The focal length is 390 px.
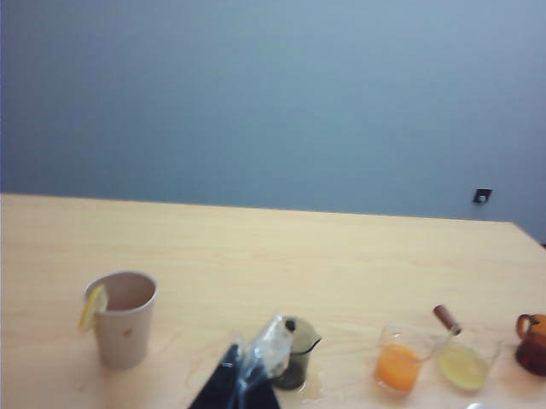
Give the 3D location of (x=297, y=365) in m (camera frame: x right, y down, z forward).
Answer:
(0.019, 0.181, 0.439)

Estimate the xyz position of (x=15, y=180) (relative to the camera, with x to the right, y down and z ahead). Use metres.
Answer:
(-1.129, -0.108, 1.661)

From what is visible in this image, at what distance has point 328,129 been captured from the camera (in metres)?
1.788

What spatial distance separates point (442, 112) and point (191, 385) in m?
1.786

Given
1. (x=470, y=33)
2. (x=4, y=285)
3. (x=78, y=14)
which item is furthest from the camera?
(x=470, y=33)

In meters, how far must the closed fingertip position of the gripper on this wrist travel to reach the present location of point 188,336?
0.452

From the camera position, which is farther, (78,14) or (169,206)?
(78,14)

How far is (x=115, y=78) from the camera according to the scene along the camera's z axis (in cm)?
150.3

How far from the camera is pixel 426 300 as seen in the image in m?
0.641

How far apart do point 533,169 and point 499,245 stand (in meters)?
1.661

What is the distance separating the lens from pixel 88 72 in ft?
4.846

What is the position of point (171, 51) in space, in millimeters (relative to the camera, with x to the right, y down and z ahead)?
(-414, -589, 1487)

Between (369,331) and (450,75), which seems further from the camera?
(450,75)

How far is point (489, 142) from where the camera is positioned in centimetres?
201.7

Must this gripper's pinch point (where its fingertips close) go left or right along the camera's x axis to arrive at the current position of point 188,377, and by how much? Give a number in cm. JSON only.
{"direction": "left", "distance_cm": 9.7}

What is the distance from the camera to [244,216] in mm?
828

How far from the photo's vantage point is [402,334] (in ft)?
1.841

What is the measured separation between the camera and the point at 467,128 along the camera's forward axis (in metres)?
1.939

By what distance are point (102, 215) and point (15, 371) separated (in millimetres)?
369

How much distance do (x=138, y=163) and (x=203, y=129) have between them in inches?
12.69

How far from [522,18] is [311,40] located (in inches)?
36.94

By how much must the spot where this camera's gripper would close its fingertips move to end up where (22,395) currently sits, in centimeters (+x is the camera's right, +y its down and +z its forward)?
(-26.4, 16.5, 31.5)

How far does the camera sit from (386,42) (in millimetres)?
1622

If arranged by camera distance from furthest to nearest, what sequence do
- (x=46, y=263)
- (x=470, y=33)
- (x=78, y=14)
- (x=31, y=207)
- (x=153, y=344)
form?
(x=470, y=33) > (x=78, y=14) > (x=31, y=207) > (x=46, y=263) > (x=153, y=344)

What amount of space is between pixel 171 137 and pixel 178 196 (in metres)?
0.287

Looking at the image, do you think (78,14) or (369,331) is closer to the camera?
(369,331)

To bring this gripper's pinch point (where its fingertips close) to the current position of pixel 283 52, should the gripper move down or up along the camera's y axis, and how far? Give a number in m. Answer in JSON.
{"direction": "up", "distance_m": 0.655}
